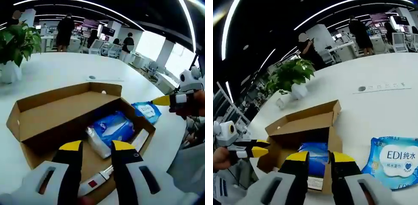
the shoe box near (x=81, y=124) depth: 0.21 metres
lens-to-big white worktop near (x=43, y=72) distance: 0.41 metres
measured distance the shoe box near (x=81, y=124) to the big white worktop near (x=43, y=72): 0.41 metres
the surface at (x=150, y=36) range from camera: 3.80 metres
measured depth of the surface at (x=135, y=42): 4.66 metres
